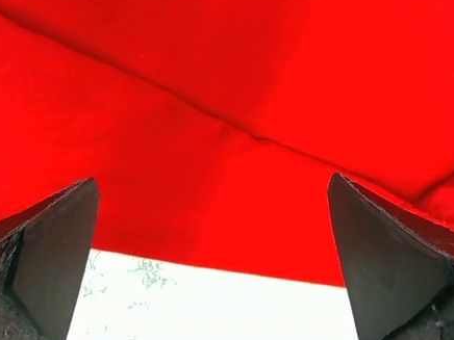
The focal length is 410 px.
Input: If we only count the gripper's forward direction, how far is the red cloth at pixel (204, 49) from the fingertips?
Output: roughly 12.4 cm
Input: Relative to my fingertips, how far to the side is the red cloth at pixel (204, 49)?
Output: 0.5 cm left
